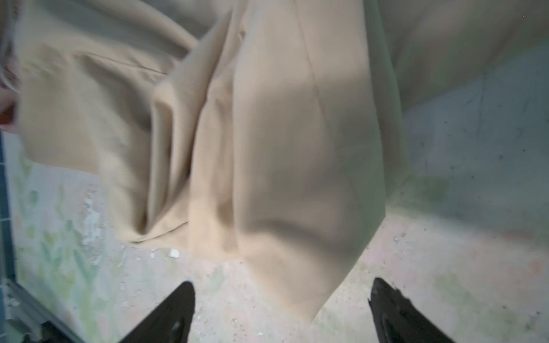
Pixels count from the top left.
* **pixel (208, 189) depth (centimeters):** 13.3
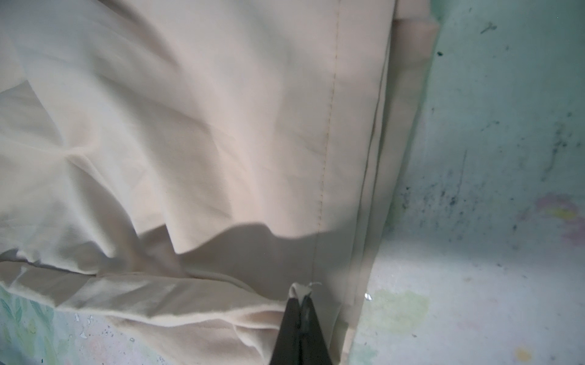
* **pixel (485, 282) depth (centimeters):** 11.0
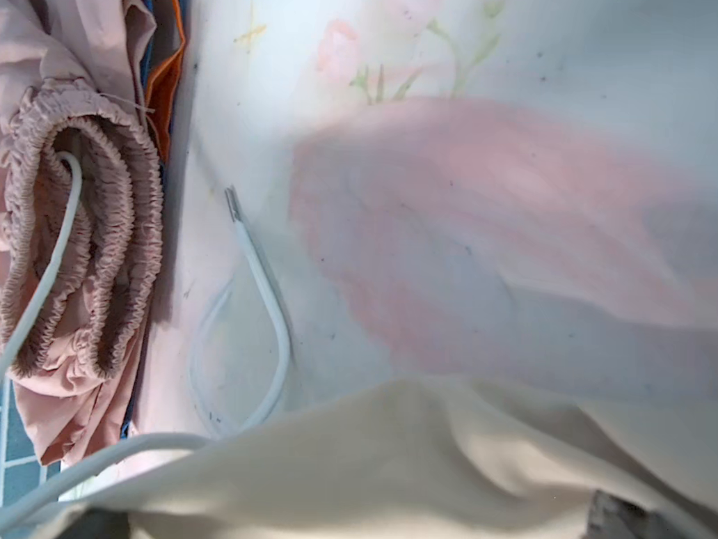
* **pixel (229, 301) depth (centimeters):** 22.7
